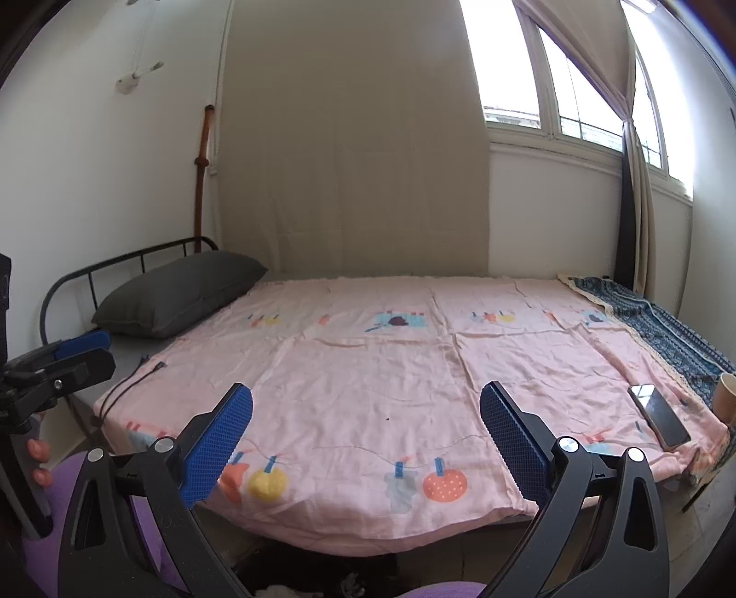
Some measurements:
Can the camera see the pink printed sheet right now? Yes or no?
Yes
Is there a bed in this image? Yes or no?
Yes
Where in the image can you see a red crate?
Not in frame
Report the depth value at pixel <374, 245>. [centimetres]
About 110.2 centimeters
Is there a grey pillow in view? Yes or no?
Yes
